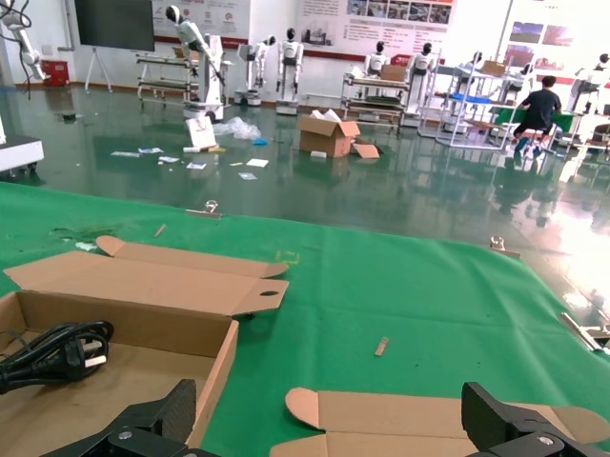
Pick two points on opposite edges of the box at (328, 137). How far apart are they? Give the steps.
True size ≈ 56.6 cm
Edges: (300, 134), (351, 140)
Apparent size = √((351 - 300)² + (140 - 134)²) = 51 px
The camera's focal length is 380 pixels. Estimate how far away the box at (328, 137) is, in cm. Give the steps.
Distance from the camera = focal length × true size / apparent size = 380 × 56.6 / 51 = 421.7 cm
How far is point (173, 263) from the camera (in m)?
0.567
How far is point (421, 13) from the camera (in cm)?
522.1
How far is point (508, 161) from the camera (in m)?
4.622
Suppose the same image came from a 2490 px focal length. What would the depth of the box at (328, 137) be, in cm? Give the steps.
Distance from the camera = focal length × true size / apparent size = 2490 × 56.6 / 51 = 2763.4 cm
